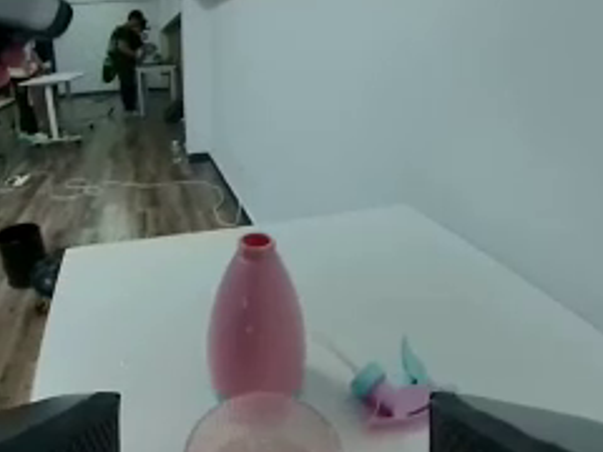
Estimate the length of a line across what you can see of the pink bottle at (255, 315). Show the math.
True size ≈ 6.8 cm
Edges: (212, 315), (302, 315)
Apparent size = 302 - 212 = 90 px
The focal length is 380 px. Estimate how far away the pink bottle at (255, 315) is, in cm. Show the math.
Distance from the camera = focal length · true size / apparent size = 380 · 6.8 / 90 = 28.7 cm
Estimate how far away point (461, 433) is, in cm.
6.8
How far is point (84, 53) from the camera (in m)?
4.917
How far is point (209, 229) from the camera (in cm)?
232.8
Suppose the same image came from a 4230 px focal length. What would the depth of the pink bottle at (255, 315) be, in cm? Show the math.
Distance from the camera = focal length · true size / apparent size = 4230 · 6.8 / 90 = 319.6 cm
